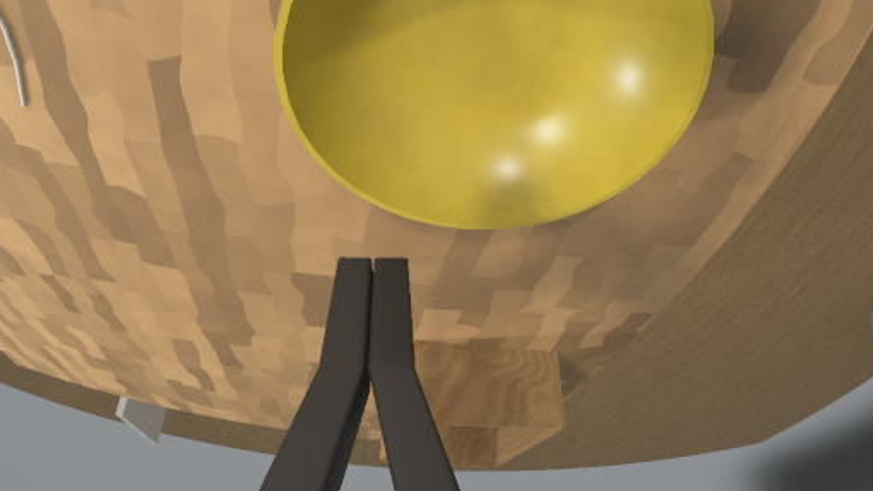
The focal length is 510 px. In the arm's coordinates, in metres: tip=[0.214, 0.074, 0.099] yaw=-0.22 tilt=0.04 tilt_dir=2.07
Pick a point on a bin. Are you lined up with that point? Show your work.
Bin: pixel (488, 399)
Spot straight below the gripper: (395, 57)
Error right in the picture ≈ 0.073 m
Error up in the picture ≈ -0.285 m
Picture right, in the arm's axes = (cos(yaw), sin(yaw)) = (cos(-0.22), sin(-0.22)) = (0.976, -0.218)
Picture up, in the arm's axes = (-sin(yaw), cos(yaw)) = (0.218, 0.976)
Move = error right × picture right + error up × picture up = 0.073 × (0.976, -0.218) + (-0.285) × (0.218, 0.976) = (0.009, -0.294) m
Target = tip + move = (0.214, 0.074) + (0.009, -0.294) = (0.223, -0.220) m
Length of the move = √(0.009² + (-0.294)²) = 0.294 m
Lined up (within 0.02 m)? 0.294 ≥ 0.02, so no
